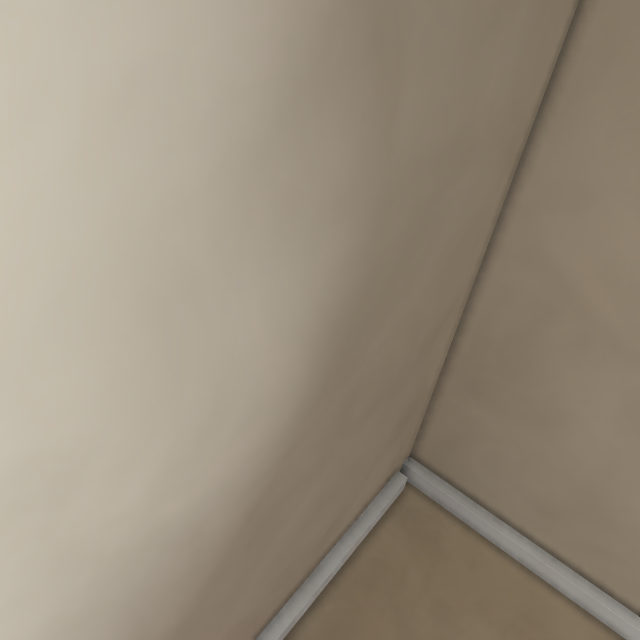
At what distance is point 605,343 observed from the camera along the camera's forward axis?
4.659ft

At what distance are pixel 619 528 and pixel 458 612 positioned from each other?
0.619 m

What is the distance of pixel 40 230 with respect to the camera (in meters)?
0.402

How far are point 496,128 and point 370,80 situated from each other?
553mm

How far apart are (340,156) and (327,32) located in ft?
0.532

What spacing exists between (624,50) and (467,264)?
59.4 centimetres

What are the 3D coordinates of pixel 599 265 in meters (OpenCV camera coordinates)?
(0.731, -0.143, 1.336)

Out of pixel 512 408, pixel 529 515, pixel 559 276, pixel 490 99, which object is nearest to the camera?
pixel 490 99

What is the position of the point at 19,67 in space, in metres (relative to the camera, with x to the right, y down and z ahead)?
(-0.198, -0.166, 0.336)

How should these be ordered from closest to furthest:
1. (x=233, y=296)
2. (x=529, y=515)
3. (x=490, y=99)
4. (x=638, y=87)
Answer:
(x=233, y=296) → (x=490, y=99) → (x=638, y=87) → (x=529, y=515)

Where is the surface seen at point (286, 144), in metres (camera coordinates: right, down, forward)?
(-0.038, -0.200, 0.583)

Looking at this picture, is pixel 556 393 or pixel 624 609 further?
pixel 624 609

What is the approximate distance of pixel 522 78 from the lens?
107.1cm

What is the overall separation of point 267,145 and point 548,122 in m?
0.982

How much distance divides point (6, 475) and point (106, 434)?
107mm

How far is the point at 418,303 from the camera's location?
4.129 feet

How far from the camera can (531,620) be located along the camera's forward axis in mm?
1813

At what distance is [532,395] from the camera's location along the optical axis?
165.2 centimetres

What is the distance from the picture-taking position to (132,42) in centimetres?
38.7

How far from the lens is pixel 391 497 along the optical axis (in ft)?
6.642

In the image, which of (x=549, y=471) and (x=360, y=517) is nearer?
(x=549, y=471)

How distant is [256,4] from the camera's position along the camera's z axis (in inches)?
18.04

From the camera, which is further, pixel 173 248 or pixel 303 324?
pixel 303 324
